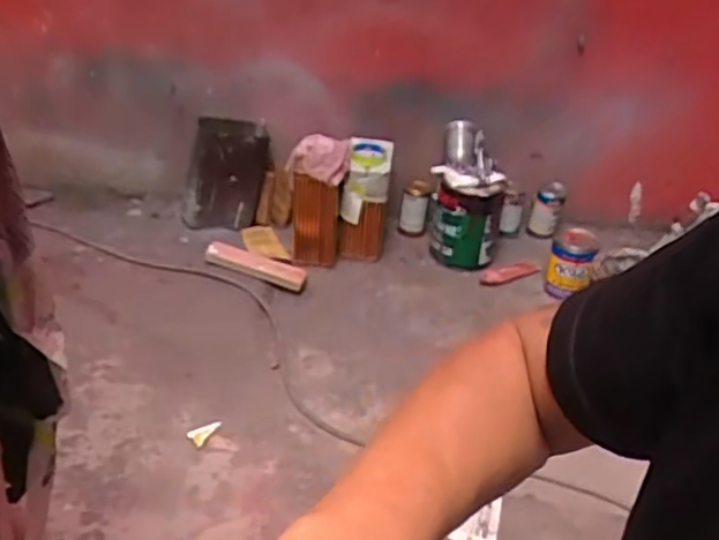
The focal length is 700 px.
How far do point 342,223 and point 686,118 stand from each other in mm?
867

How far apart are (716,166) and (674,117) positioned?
0.160 metres

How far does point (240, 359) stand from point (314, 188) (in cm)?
43.7

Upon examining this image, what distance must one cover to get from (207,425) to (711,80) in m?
1.399

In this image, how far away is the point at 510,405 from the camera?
413 millimetres

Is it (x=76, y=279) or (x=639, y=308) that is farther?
(x=76, y=279)

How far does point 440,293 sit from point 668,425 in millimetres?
1238

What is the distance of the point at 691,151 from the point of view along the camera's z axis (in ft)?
5.607

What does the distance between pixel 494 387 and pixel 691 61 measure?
1531 mm

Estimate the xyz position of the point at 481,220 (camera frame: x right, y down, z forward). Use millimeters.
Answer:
(279, -112, 1606)

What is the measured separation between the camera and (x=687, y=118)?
5.563ft

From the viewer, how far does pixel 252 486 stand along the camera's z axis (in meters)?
1.033

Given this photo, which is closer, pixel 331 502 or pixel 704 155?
pixel 331 502

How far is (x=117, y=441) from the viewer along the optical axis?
109.7cm

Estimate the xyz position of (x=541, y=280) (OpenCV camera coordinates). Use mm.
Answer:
(415, 25, 1604)

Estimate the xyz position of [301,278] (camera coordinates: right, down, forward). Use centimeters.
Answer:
(-12.8, 1.9, 156.5)

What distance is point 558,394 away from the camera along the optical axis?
1.284 feet

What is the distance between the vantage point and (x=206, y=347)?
4.286 ft

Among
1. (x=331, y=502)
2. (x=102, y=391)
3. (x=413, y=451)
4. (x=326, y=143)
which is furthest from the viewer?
(x=326, y=143)

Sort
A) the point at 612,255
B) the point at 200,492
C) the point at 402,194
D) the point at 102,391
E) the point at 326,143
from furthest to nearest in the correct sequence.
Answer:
the point at 402,194
the point at 326,143
the point at 612,255
the point at 102,391
the point at 200,492

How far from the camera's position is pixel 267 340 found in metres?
1.360

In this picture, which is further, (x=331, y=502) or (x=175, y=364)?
(x=175, y=364)

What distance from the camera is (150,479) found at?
3.371ft
